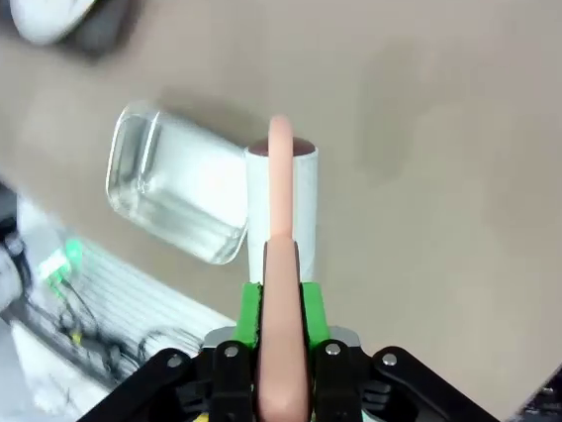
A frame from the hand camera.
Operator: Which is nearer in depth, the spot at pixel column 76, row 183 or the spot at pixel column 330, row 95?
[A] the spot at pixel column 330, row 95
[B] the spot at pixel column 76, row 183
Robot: [A] the spot at pixel column 330, row 95
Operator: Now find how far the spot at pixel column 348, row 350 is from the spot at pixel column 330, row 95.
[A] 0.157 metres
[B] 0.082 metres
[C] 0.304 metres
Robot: [C] 0.304 metres
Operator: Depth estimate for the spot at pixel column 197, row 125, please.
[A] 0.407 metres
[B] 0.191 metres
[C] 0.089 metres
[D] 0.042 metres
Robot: [A] 0.407 metres
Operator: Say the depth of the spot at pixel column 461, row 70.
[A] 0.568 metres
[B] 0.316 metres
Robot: [B] 0.316 metres
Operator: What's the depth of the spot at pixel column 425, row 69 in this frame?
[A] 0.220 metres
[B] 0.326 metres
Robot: [B] 0.326 metres
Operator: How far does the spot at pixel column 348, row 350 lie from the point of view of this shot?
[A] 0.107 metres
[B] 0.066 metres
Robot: [A] 0.107 metres
